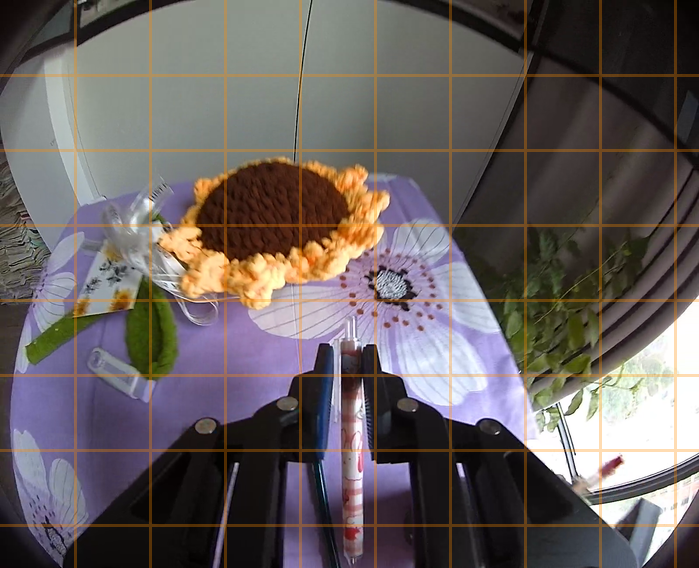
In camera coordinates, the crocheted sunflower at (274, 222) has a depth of 187 mm.
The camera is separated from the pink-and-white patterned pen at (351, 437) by 105 mm.
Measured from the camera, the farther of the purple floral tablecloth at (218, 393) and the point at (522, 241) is the point at (522, 241).
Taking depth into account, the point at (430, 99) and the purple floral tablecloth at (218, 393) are 640 mm apart.
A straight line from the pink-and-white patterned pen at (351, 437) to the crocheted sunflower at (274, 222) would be 150 mm long.
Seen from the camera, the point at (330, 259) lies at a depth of 179 mm.
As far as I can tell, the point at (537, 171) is 536 mm from the camera.
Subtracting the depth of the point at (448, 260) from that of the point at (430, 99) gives 178 mm.
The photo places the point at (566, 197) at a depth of 469 mm.
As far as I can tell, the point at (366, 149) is 557 mm from the camera.
